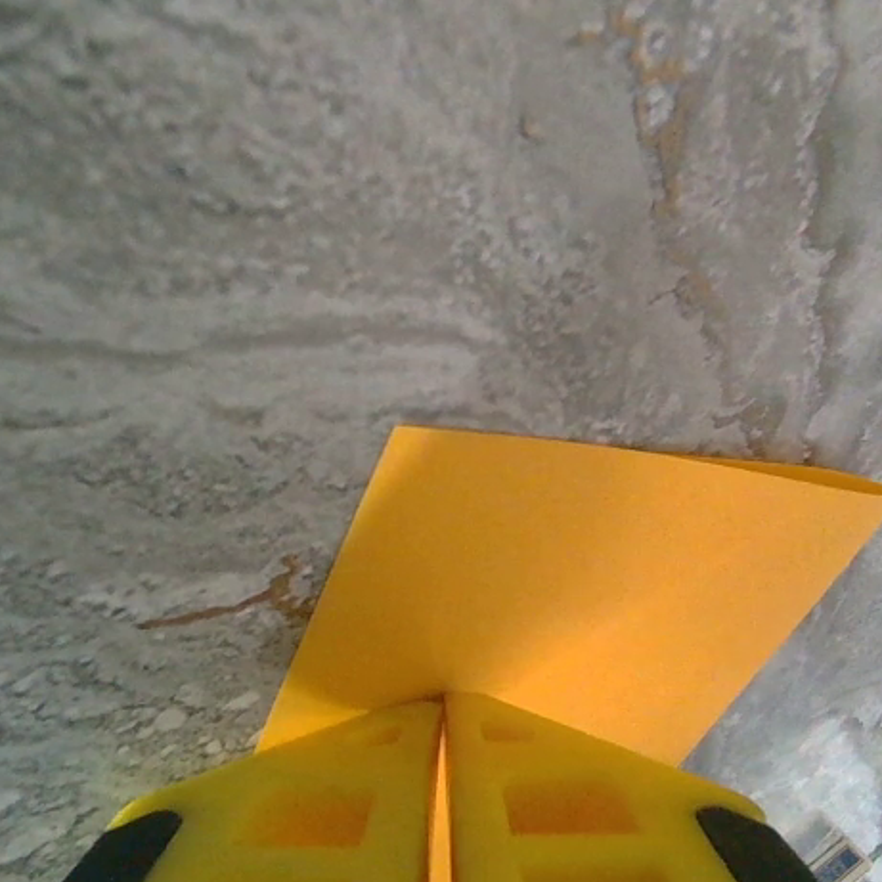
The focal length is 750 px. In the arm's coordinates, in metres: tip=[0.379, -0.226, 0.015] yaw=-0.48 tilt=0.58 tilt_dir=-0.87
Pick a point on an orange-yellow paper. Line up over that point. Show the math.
Orange-yellow paper: at (607, 590)
Spot straight below the gripper: (430, 730)
Error right in the image ≈ 0.026 m
Error up in the image ≈ 0.013 m
Image right, in the arm's axes = (cos(yaw), sin(yaw)) = (cos(-0.48), sin(-0.48)) = (0.887, -0.462)
Image up, in the arm's axes = (-sin(yaw), cos(yaw)) = (0.462, 0.887)
Move = error right * image right + error up * image up = 0.026 * (0.887, -0.462) + 0.013 * (0.462, 0.887) = (0.029, 0.000) m
Target = tip + move = (0.379, -0.226) + (0.029, 0.000) = (0.408, -0.226) m
Distance to move = sqrt(0.029^2 + 0.000^2) = 0.029 m
Lined up before the move (within 0.02 m)? 0.029 >= 0.02, so no
